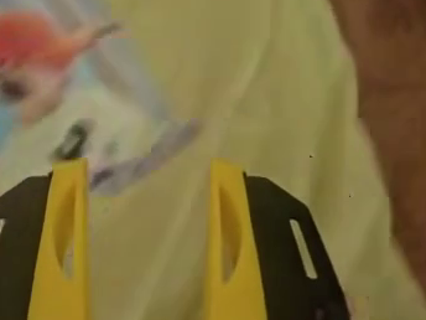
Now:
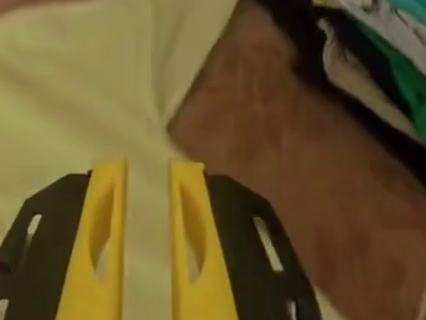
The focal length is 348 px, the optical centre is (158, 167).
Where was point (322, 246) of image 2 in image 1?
[421, 138]
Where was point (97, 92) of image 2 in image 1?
out of view
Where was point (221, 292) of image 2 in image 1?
moved
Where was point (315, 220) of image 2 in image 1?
[419, 111]
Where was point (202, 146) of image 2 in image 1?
out of view
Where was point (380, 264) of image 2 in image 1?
out of view
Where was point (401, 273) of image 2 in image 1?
out of view
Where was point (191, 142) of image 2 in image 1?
out of view
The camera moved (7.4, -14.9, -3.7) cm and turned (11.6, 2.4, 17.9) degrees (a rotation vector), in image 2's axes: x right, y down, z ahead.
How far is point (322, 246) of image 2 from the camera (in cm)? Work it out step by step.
Match in image 1: (421, 138)
Lens distortion: too large to triangulate
Depth by eye ~ 39.3 cm
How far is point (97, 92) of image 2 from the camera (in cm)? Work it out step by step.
Match in image 1: out of view, so can't triangulate
Depth by eye ~ 37.4 cm
